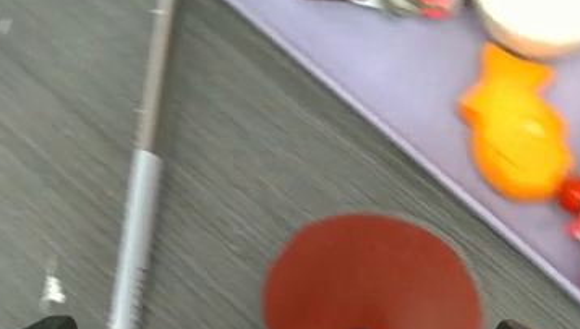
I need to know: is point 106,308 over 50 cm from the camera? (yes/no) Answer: No.
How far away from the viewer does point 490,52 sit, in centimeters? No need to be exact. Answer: 28 cm.
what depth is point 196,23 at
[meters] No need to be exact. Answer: 0.31 m.
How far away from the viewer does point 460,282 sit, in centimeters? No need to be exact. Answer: 27 cm.
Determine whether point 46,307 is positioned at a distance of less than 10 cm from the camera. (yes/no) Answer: No.
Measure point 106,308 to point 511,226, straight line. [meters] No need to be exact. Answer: 0.16 m.
